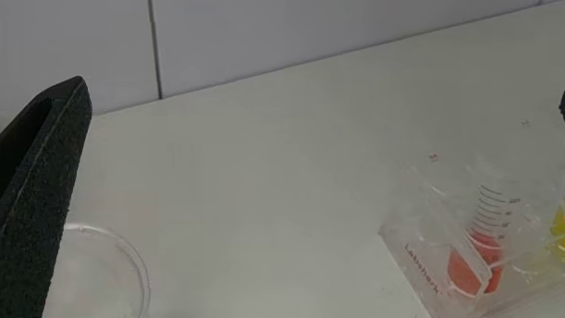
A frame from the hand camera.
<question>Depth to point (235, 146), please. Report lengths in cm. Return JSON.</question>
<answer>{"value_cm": 46.3}</answer>
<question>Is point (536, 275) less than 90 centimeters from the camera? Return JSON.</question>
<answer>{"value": true}</answer>
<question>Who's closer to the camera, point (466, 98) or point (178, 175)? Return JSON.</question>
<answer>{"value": "point (178, 175)"}</answer>
